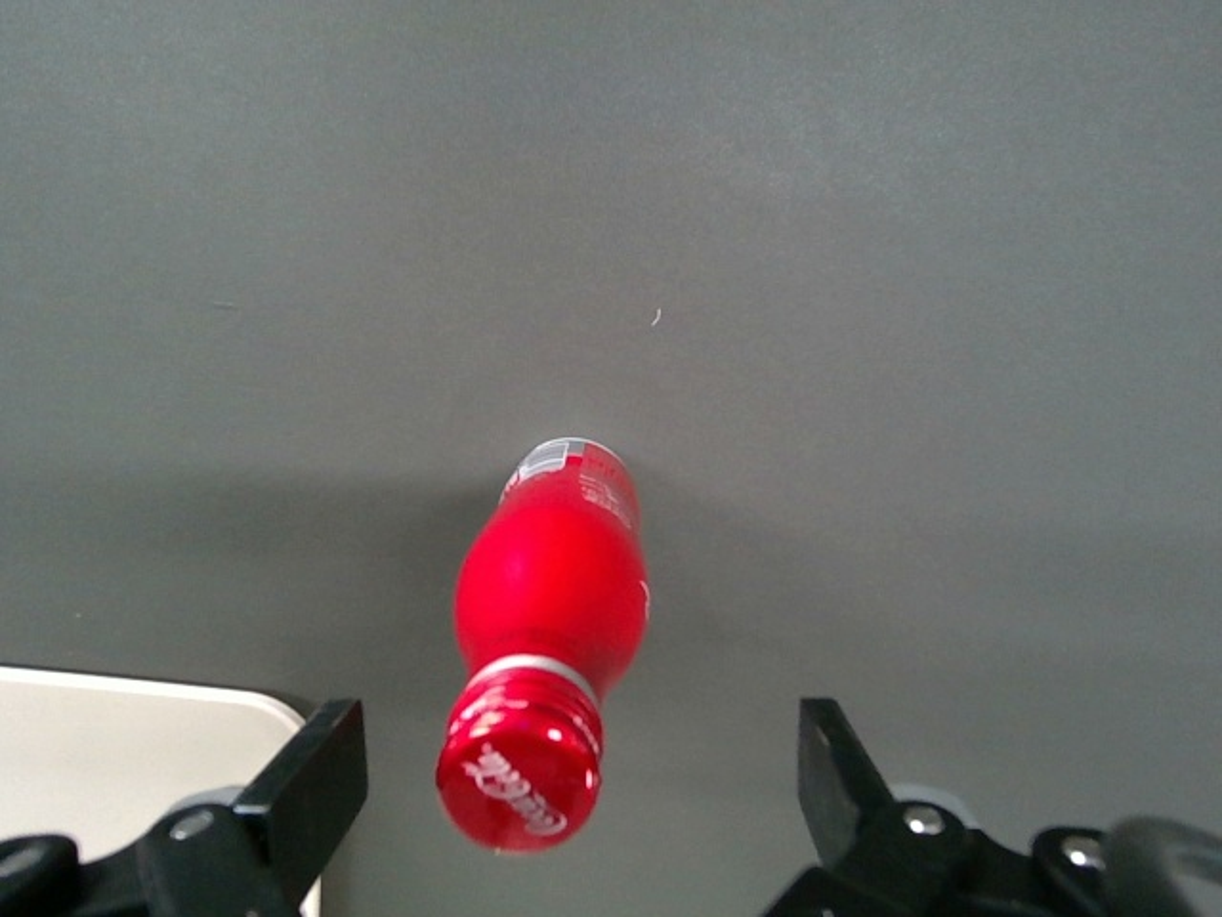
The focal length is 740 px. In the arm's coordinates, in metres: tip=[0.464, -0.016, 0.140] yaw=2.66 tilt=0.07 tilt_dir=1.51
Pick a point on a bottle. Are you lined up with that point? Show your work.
Bottle: pixel (548, 585)
Spot straight below the gripper: (573, 712)
Gap right in the image ≈ -0.005 m
Gap up in the image ≈ 0.023 m
Image right, in the arm's axes = (cos(yaw), sin(yaw)) = (cos(2.66), sin(2.66)) = (-0.886, 0.463)
Image up, in the arm's axes = (-sin(yaw), cos(yaw)) = (-0.463, -0.886)
Move = gap right · image right + gap up · image up = -0.005 · (-0.886, 0.463) + 0.023 · (-0.463, -0.886) = (-0.006, -0.023) m
Target = tip + move = (0.464, -0.016) + (-0.006, -0.023) = (0.458, -0.039) m
Distance to move = √((-0.006)² + (-0.023)²) = 0.024 m
Lined up (within 0.02 m)? 0.024 ≥ 0.02, so no
